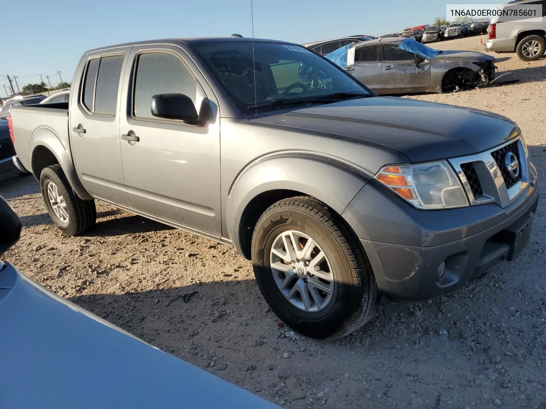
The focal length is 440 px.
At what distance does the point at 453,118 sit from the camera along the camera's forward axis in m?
2.61

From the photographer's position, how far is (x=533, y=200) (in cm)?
262

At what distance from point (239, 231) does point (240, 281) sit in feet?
2.55

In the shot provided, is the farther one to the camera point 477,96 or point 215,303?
point 477,96

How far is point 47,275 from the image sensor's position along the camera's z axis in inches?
156

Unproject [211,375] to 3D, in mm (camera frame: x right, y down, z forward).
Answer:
(-172, 480, 1219)

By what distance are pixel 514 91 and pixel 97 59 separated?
9.99 meters

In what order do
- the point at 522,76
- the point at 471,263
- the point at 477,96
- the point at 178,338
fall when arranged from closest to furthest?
the point at 471,263 < the point at 178,338 < the point at 477,96 < the point at 522,76

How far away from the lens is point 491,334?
8.50 feet

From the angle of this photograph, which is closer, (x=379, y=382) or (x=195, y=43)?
(x=379, y=382)

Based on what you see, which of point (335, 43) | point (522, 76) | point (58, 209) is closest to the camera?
point (58, 209)

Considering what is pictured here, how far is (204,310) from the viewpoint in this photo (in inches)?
124

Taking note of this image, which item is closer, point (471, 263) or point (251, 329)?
point (471, 263)

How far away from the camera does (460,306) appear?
288cm

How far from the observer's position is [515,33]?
12.8 m

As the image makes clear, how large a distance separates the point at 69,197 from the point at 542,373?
169 inches

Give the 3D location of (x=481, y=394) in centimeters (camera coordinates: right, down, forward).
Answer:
(104, 95, 218)

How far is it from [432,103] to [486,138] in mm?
872

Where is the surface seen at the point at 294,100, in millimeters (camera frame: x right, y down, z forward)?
(158, -749, 3146)

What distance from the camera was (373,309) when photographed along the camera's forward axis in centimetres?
244

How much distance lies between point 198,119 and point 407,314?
1.90 m

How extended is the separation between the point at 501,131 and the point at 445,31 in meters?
36.0

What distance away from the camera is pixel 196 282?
11.7ft
